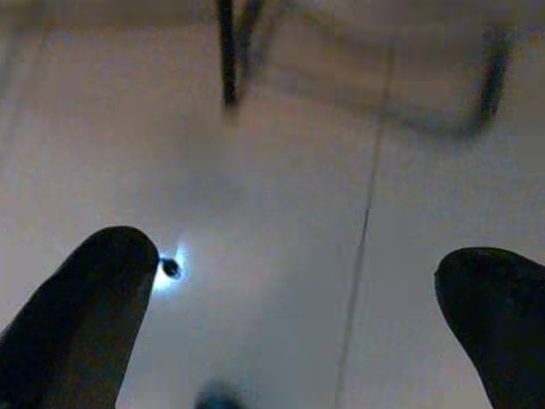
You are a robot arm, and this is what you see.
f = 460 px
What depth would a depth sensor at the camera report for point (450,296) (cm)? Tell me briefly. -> About 9.8 centimetres.
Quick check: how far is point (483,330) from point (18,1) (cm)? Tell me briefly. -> The distance is about 95.0 centimetres.
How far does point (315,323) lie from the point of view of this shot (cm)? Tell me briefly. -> Close to 62.6 centimetres.
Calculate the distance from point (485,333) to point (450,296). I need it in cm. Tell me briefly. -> Estimated: 1.2 centimetres.
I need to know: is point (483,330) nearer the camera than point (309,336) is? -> Yes
